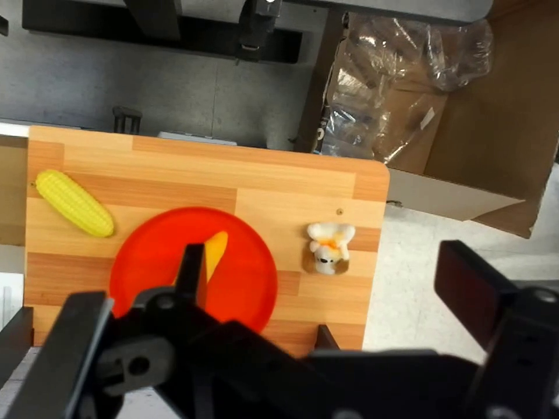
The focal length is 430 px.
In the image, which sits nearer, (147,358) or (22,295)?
(147,358)

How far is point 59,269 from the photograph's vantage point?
0.452 m

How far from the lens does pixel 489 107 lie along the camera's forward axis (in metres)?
0.898

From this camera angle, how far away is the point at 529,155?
770mm

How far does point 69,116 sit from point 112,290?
646 mm

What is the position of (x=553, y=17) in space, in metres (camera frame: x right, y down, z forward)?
(0.481, -0.339, 0.789)

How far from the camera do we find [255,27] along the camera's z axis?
30.4 centimetres

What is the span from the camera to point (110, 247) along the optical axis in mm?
455

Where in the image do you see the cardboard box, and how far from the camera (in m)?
[501, 93], 0.874 m

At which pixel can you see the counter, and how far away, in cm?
(286,191), 47.7 cm

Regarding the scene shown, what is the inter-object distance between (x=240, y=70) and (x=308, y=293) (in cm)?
65.4

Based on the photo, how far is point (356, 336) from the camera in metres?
0.510

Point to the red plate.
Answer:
[246,279]

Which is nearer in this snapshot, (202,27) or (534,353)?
(534,353)

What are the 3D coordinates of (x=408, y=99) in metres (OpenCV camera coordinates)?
(0.303, -0.260, 1.035)

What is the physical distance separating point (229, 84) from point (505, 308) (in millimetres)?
941

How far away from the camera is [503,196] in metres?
0.742

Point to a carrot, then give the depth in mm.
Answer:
(215, 253), 446 mm

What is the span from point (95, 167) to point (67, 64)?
0.619 metres

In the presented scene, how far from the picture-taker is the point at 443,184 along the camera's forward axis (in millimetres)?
723

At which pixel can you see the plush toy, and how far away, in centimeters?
[332,247], 45.3 centimeters

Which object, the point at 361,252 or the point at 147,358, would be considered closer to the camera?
the point at 147,358

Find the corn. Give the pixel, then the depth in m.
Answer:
[75, 202], 0.413 m
